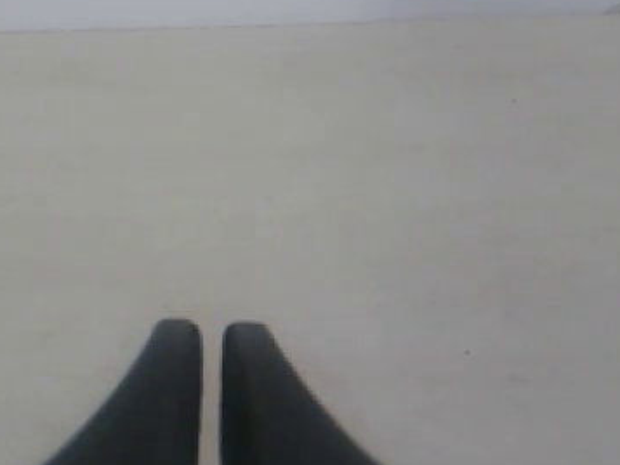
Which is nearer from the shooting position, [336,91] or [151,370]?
[151,370]

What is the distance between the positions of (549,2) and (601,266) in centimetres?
30.2

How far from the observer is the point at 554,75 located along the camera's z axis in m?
0.606

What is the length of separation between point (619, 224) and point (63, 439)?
0.994 ft

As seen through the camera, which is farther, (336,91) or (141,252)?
(336,91)

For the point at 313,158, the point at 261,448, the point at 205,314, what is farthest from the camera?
the point at 313,158

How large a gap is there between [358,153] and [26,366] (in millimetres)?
238

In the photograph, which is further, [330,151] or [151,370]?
[330,151]

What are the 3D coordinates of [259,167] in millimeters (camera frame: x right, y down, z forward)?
(-29, -38, 496)

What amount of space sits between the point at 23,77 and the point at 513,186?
13.06 inches

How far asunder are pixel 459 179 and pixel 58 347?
0.801ft

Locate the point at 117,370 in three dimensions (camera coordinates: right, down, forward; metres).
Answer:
(-0.083, 0.059, 0.364)

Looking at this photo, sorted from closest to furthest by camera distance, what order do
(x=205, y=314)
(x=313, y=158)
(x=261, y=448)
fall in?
(x=261, y=448), (x=205, y=314), (x=313, y=158)

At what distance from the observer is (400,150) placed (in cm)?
51.7

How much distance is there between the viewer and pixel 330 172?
0.495 meters

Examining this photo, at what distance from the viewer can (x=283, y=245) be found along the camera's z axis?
0.438 meters

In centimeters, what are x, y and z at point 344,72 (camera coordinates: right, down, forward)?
(2.4, -11.3, 59.9)

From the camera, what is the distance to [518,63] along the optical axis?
2.030 ft

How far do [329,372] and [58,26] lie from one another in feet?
1.260

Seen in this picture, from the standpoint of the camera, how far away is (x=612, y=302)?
41.7 centimetres

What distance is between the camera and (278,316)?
39.6cm

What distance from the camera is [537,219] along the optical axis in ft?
1.536

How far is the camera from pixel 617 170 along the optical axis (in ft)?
1.677
